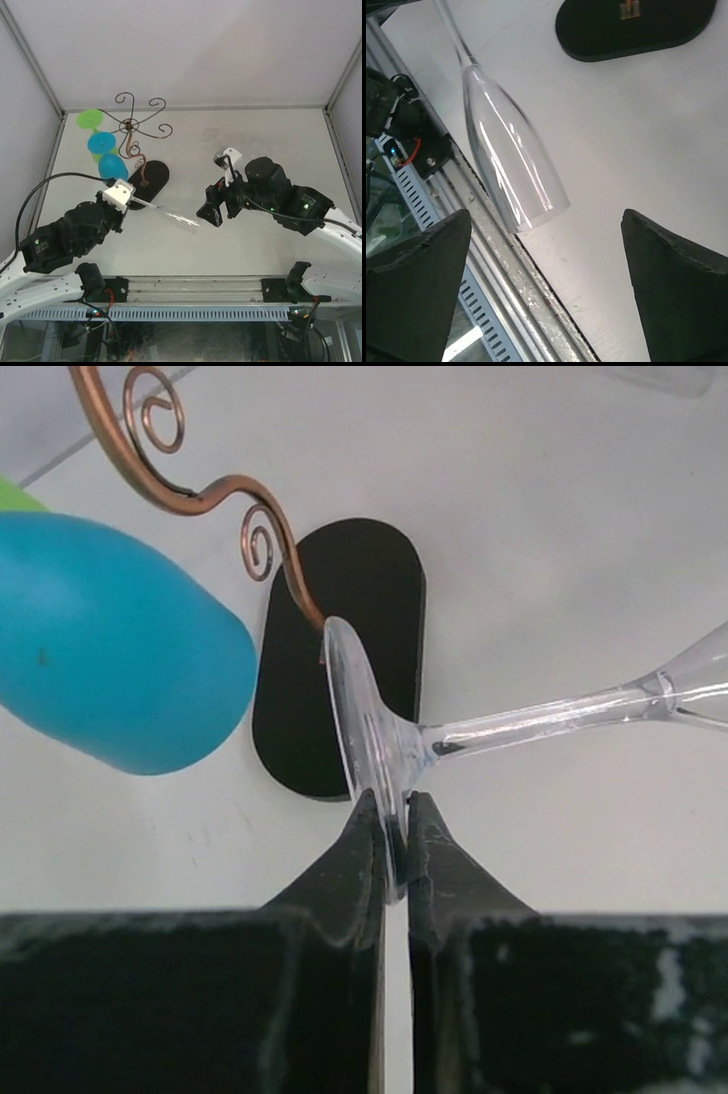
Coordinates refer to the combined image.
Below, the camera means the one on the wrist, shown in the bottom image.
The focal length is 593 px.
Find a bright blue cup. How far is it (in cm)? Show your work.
Position in the image: (85, 656)
Edge pixels: (18, 717), (107, 526)
Size in pixels = √((107 - 18)² + (717 - 526)²) = 211 px
Physical size ≈ 6.9 cm
Depth = focal length · physical size / size in pixels = 593 · 6.9 / 211 = 19.4 cm
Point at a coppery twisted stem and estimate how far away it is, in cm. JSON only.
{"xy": [224, 495], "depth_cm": 27.7}
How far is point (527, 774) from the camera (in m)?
0.386
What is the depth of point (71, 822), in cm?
45.9
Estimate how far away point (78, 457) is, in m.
0.588
